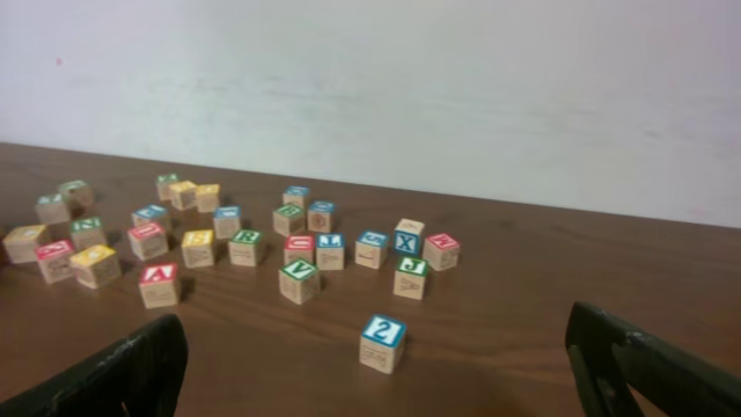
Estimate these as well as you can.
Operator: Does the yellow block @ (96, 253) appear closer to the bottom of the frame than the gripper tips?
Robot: No.
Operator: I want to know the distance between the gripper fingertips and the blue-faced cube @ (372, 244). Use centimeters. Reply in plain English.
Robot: Straight-line range from the fingertips to the blue-faced cube @ (372, 244): 32.8cm.
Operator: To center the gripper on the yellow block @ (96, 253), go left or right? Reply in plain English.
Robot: With respect to the fingers, the yellow block @ (96, 253) is located on the left.
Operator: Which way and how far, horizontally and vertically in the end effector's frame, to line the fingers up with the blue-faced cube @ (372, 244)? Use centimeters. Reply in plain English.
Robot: In gripper coordinates, pointing the fingers straight at the blue-faced cube @ (372, 244) calls for a shift of 0.4cm right and 14.3cm down.
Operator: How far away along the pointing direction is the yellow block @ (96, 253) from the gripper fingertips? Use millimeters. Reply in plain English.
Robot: Ignoring sideways offset, the yellow block @ (96, 253) is ahead of the fingertips along the gripper's axis by 257mm.
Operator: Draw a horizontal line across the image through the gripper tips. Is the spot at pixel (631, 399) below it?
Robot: Yes.
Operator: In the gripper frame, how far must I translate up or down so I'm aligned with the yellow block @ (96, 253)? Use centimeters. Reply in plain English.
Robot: The TCP, moving up or down in the gripper's frame to center on the yellow block @ (96, 253), needs to go 13.3cm down.
